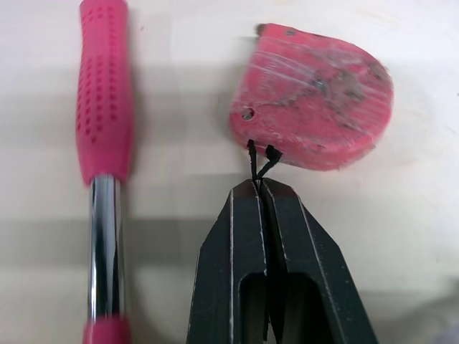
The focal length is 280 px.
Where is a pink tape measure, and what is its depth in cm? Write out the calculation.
Location: (315, 108)
Edge pixels: (244, 76), (385, 127)
Size in pixels = sqrt((385 - 244)^2 + (127 - 76)^2) = 150 px
Real size ≈ 5.3 cm
Distance = focal length * real size / size in pixels = 280 * 5.3 / 150 = 9.9 cm
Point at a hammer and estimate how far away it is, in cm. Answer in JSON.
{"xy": [105, 108], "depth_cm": 10.8}
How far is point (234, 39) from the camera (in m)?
0.132
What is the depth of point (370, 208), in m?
0.096
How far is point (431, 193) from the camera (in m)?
0.099
